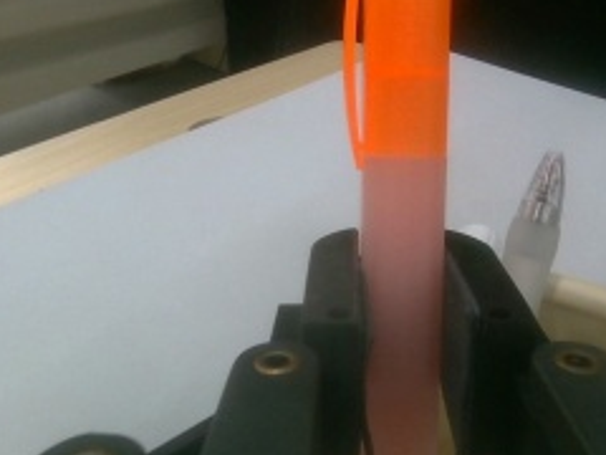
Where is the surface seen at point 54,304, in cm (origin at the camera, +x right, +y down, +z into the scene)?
(-12.1, 3.8, 27.6)

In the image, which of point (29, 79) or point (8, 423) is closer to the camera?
point (8, 423)

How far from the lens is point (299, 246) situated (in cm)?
31.1

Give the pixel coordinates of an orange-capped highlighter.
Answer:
[402,130]

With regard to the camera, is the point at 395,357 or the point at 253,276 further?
the point at 253,276

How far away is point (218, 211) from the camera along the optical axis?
0.338 metres

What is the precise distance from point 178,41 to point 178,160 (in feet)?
4.833

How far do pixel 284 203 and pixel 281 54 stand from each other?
124.3cm

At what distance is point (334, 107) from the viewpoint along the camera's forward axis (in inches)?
17.75

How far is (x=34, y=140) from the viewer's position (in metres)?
1.735

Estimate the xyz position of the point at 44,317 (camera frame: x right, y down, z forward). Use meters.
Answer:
(-0.123, 0.043, 0.270)

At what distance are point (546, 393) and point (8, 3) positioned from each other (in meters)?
1.567

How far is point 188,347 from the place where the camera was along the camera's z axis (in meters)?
0.253

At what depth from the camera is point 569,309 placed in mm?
123

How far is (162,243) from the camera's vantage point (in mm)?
313

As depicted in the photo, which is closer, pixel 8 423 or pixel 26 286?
pixel 8 423

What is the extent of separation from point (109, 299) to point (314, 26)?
4.015 feet

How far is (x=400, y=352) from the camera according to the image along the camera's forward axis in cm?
8.9
